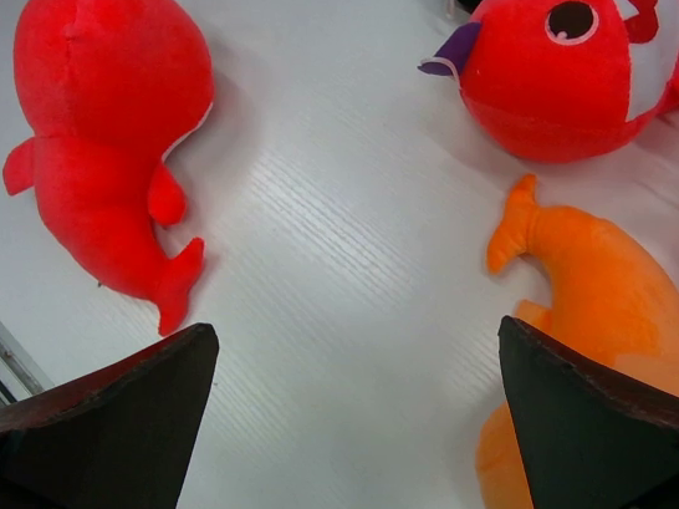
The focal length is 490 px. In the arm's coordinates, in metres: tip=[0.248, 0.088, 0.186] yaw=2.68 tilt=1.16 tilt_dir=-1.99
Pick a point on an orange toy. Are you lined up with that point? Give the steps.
Orange toy: pixel (617, 311)
Spot straight below the gripper: (392, 374)
Offset right in the image: about 0.115 m
Offset up in the image: about 0.023 m
Image right, in the arm's axes = (cos(yaw), sin(yaw)) = (cos(2.68), sin(2.68)) = (-0.895, 0.445)
Image up, in the arm's axes = (-sin(yaw), cos(yaw)) = (-0.445, -0.895)
Move = offset right * image right + offset up * image up = 0.115 * (-0.895, 0.445) + 0.023 * (-0.445, -0.895) = (-0.113, 0.031) m
Goal = tip + move = (0.248, 0.088) + (-0.113, 0.031) = (0.135, 0.119) m
Length of the move = sqrt((-0.113)^2 + 0.031^2) = 0.117 m
Lined up (within 0.02 m)? 0.117 >= 0.02, so no
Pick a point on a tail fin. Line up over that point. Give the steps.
Tail fin: pixel (180, 274)
Spot straight below the gripper: (392, 374)
Offset right in the image: about -0.136 m
Offset up in the image: about 0.065 m
Image right, in the arm's axes = (cos(yaw), sin(yaw)) = (cos(2.68), sin(2.68)) = (-0.895, 0.445)
Image up, in the arm's axes = (-sin(yaw), cos(yaw)) = (-0.445, -0.895)
Move = offset right * image right + offset up * image up = -0.136 * (-0.895, 0.445) + 0.065 * (-0.445, -0.895) = (0.093, -0.119) m
Goal = tip + move = (0.248, 0.088) + (0.093, -0.119) = (0.341, -0.031) m
Length of the move = sqrt(0.093^2 + (-0.119)^2) = 0.151 m
Lined up before moving (within 0.02 m)? 0.151 >= 0.02, so no
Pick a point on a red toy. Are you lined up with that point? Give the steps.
Red toy: pixel (115, 71)
Spot straight below the gripper: (392, 374)
Offset right in the image: about -0.147 m
Offset up in the image: about 0.163 m
Image right, in the arm's axes = (cos(yaw), sin(yaw)) = (cos(2.68), sin(2.68)) = (-0.895, 0.445)
Image up, in the arm's axes = (-sin(yaw), cos(yaw)) = (-0.445, -0.895)
Move = offset right * image right + offset up * image up = -0.147 * (-0.895, 0.445) + 0.163 * (-0.445, -0.895) = (0.059, -0.211) m
Goal = tip + move = (0.248, 0.088) + (0.059, -0.211) = (0.307, -0.123) m
Length of the move = sqrt(0.059^2 + (-0.211)^2) = 0.219 m
Lined up (within 0.02 m)? 0.219 >= 0.02, so no
